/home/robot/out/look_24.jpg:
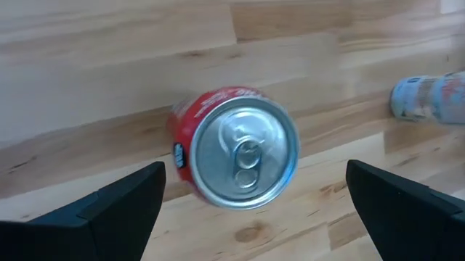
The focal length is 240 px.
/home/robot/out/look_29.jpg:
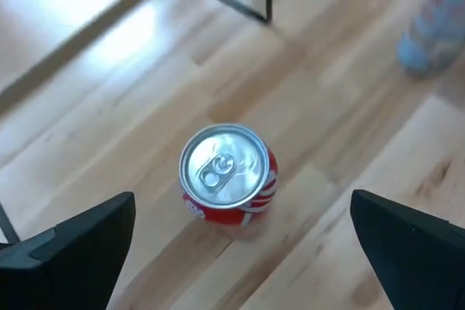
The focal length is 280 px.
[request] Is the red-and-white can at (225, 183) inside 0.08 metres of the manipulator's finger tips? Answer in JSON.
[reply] {"estimate": true}
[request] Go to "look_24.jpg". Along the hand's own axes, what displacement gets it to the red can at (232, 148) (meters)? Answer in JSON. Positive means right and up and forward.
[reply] {"right_m": -0.01, "up_m": 0.01, "forward_m": 0.00}
